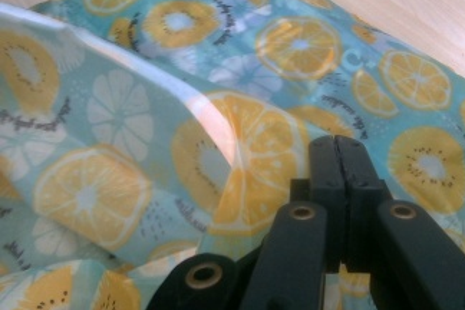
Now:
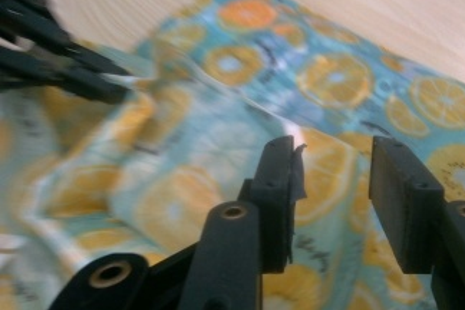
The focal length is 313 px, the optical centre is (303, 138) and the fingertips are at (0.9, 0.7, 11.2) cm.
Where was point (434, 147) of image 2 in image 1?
[401, 129]
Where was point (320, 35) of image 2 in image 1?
out of view
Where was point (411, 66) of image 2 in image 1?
[383, 39]
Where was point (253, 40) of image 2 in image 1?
out of view
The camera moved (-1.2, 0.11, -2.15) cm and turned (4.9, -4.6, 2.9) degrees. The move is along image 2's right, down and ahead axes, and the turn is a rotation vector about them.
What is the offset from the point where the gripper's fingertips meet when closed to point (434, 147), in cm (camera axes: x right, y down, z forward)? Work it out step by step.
Same point in image 1: (401, 129)
Lens distortion: small
Corrected for the turn = (401, 129) rotated by (-4.9, 4.6, -2.9) degrees = (430, 150)
Shift in x = 430 − 434 = -4 px, too small to triangulate
Depth ≈ 19.0 cm
Right of the camera = (x − centre x) × depth / focal length = (434 − 303) × 19.0 / 313 = 8.0 cm
Down from the camera = (y − centre y) × depth / focal length = (147 − 138) × 19.0 / 313 = 0.5 cm
From the fingertips = (right, down, depth) − fingertips = (8.0, 0.5, 19.0) − (0.9, 0.7, 11.2) = (7.1, -0.2, 7.8) cm
If I closed now, would that point be between the fingertips? no
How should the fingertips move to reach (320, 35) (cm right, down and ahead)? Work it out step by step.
Same point in image 1: out of view, so can't triangulate
Depth ≈ 25.0 cm
Right of the camera = (x − centre x) × depth / focal length = (320 − 303) × 25.0 / 313 = 1.4 cm
Down from the camera = (y − centre y) × depth / focal length = (35 − 138) × 25.0 / 313 = -8.2 cm
From the fingertips = (right, down, depth) − fingertips = (1.4, -8.2, 25.0) − (0.9, 0.7, 11.2) = (0.5, -8.9, 13.8) cm
If I closed now, would that point be between the fingertips? no
